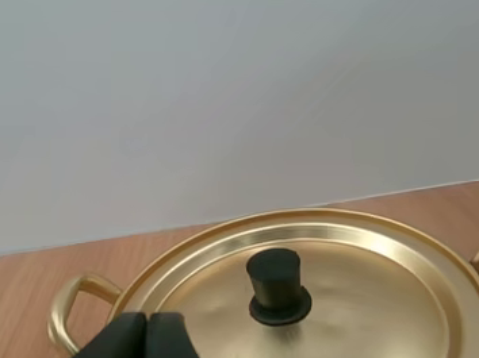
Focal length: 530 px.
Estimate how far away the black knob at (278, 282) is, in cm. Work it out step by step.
True span ≈ 3.2 cm
Endpoints: (276, 248), (281, 325)
Span in the image = sqrt((281 - 276)^2 + (325 - 248)^2) = 77 px
Distance = focal length * true span / span in the image = 530 * 3.2 / 77 = 22.0 cm
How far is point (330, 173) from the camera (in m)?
0.42
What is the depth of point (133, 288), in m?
0.26
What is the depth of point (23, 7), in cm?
35.5
